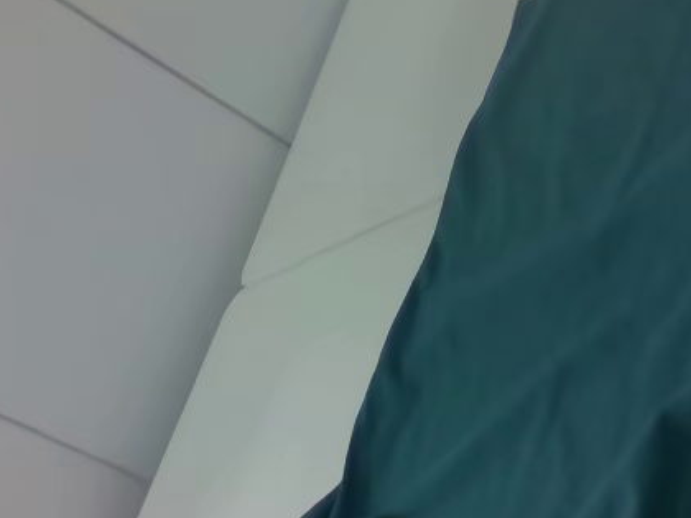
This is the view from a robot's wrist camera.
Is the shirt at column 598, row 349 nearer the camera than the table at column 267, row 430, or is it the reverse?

shirt

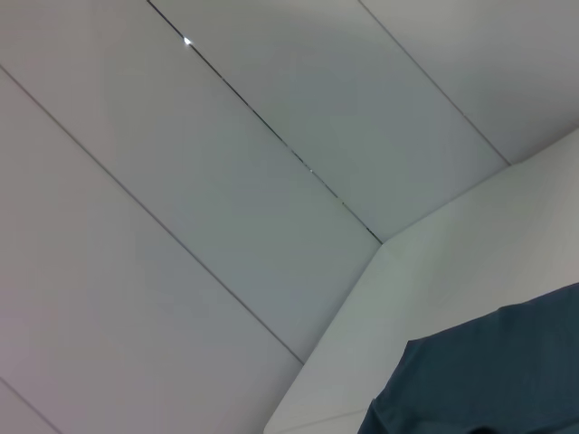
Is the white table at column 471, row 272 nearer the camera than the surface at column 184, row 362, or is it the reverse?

white table at column 471, row 272

